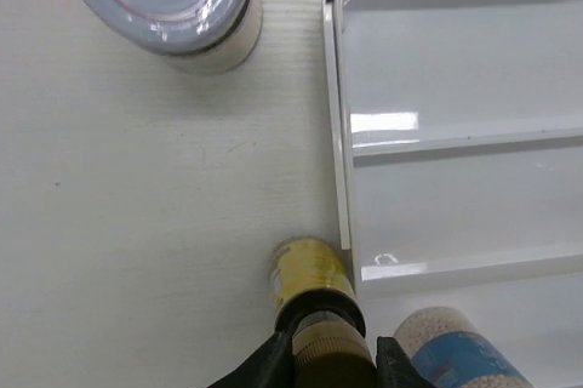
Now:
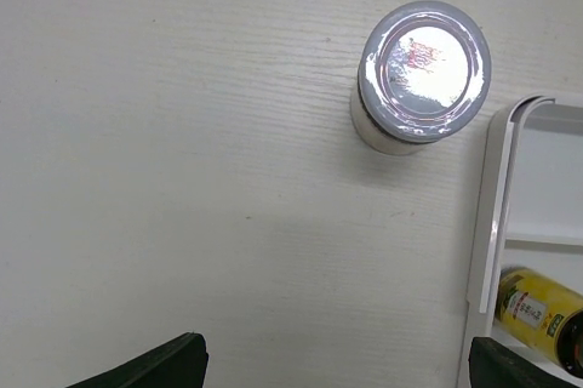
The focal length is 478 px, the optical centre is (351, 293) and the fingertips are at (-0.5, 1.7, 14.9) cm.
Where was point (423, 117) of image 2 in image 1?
[169, 14]
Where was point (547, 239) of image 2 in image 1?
[417, 148]
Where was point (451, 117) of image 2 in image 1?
[206, 8]
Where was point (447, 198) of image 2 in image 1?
[291, 116]
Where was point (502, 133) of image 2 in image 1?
[323, 24]
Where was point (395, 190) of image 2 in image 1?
[226, 119]
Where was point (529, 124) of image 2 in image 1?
[352, 4]
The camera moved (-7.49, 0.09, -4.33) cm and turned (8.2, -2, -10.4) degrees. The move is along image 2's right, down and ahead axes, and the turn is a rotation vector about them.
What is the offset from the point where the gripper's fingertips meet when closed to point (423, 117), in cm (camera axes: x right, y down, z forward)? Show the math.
In image 1: (169, 14)
Lens distortion: small
Without the rotation = (169, 14) rotated by (-8.2, 2, 10.4) degrees = (243, 77)
Disparity in x = 243 - 423 = -180 px
Pixels from centre = 243 - 351 = -108 px
Depth = (focal length * move right - pixels from centre * move ahead) / disparity = (478 * (-7.49) - (-108) * (-4.33)) / (-180) = (-3580.22 - 467.64) / (-180) = -4047.86 / (-180) = 22.5 cm
Right of the camera = (x - centre x) * depth / focal length = (423 - 351) * 22.5 / 478 = 3.4 cm
Down from the camera = (y - centre y) * depth / focal length = (117 - 293) * 22.5 / 478 = -8.3 cm
Offset = (right, down, depth) - fingertips = (3.4, -8.3, 22.5) - (-0.5, 1.7, 14.9) = (3.9, -10.0, 7.6) cm
Would the fingertips close on that exact spot? no
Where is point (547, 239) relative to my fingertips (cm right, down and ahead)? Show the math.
In image 1: (417, 148)
Lens distortion: small
Without the rotation = (417, 148) rotated by (-8.2, 2, 10.4) degrees = (450, 234)
Disparity in x = 450 - 547 = -97 px
Pixels from centre = 450 - 351 = 99 px
Depth = (focal length * move right - pixels from centre * move ahead) / disparity = (478 * (-7.49) - 99 * (-4.33)) / (-97) = (-3580.22 - (-428.67)) / (-97) = -3151.55 / (-97) = 32.5 cm
Right of the camera = (x - centre x) * depth / focal length = (547 - 351) * 32.5 / 478 = 13.3 cm
Down from the camera = (y - centre y) * depth / focal length = (239 - 293) * 32.5 / 478 = -3.7 cm
Offset = (right, down, depth) - fingertips = (13.3, -3.7, 32.5) - (-0.5, 1.7, 14.9) = (13.8, -5.4, 17.6) cm
Would the fingertips close on that exact spot? no
